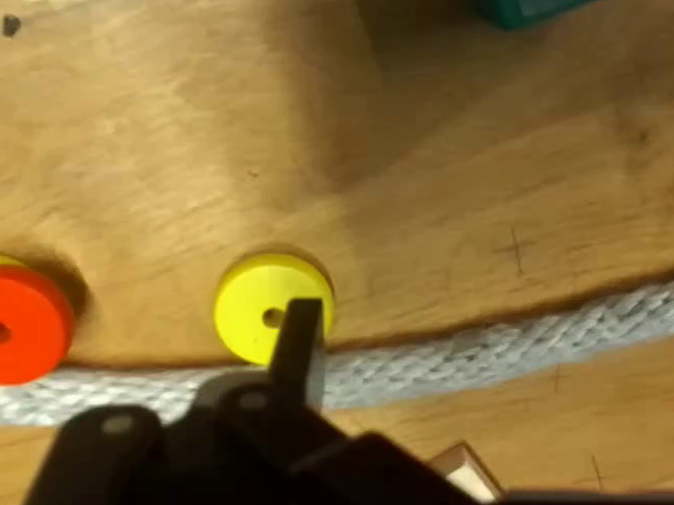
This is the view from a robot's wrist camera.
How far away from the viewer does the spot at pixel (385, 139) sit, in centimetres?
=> 22.5 centimetres
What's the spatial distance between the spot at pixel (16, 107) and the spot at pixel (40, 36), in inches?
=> 0.8 inches
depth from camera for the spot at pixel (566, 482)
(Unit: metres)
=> 0.282 metres
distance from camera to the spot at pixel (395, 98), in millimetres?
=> 221 millimetres
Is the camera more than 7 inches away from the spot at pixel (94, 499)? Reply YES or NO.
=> NO
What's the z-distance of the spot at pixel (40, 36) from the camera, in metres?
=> 0.210 metres
